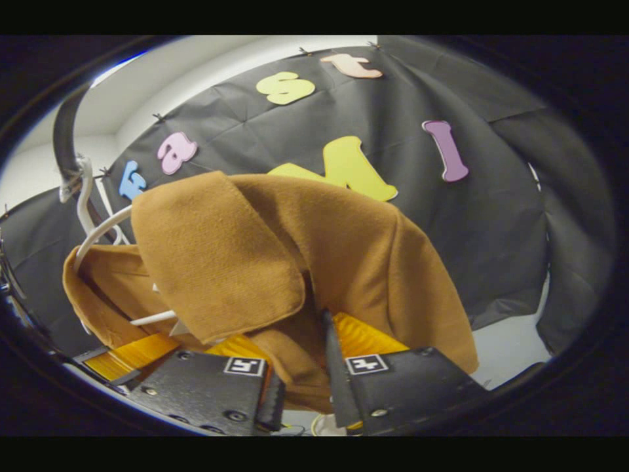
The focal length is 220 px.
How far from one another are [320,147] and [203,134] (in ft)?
1.74

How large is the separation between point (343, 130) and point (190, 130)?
0.68 meters

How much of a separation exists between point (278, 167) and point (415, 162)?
0.48 metres

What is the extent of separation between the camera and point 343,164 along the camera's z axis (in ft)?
2.27

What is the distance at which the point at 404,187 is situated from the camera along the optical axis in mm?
670

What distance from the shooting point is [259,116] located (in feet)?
2.30

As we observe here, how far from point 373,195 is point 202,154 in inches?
29.25

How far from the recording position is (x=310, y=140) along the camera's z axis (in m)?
0.69

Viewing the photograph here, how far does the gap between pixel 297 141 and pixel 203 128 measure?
1.500ft

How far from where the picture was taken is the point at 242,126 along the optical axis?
2.426 ft

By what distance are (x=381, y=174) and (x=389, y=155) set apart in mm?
82

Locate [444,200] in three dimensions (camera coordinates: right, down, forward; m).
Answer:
(0.459, -0.153, 0.655)

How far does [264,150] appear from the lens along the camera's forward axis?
0.76 m

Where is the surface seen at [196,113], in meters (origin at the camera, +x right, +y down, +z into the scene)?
(-0.514, -0.662, 0.731)

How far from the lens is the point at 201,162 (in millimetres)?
821

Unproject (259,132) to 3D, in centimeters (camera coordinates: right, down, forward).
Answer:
(-19.9, -46.2, 72.8)

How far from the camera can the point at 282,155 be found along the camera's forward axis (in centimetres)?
74.1

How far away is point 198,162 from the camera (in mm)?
824
